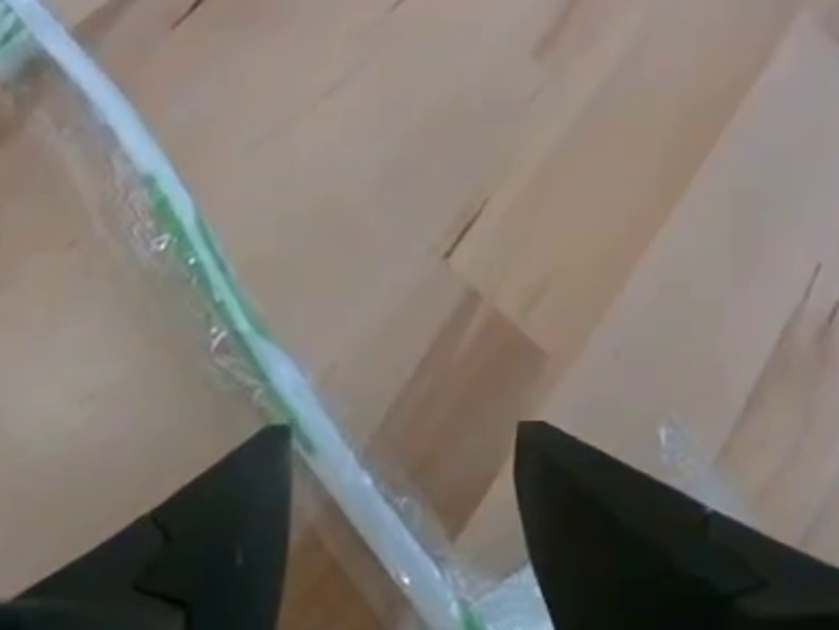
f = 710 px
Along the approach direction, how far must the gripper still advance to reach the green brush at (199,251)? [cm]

4.1 centimeters

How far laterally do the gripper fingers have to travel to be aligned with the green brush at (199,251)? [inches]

1.6 inches to the left

